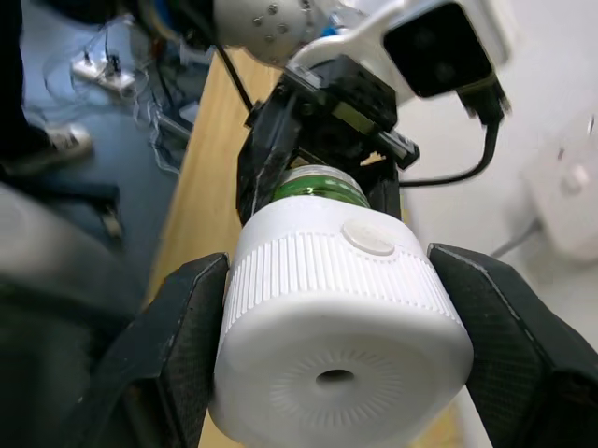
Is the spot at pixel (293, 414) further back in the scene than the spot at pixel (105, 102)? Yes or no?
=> No.
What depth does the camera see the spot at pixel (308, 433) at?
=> 8.6cm.
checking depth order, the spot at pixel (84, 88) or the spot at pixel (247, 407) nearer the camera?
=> The spot at pixel (247, 407).
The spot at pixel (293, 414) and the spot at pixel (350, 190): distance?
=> 6.9cm.
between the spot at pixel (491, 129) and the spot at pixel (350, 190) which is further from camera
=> The spot at pixel (491, 129).
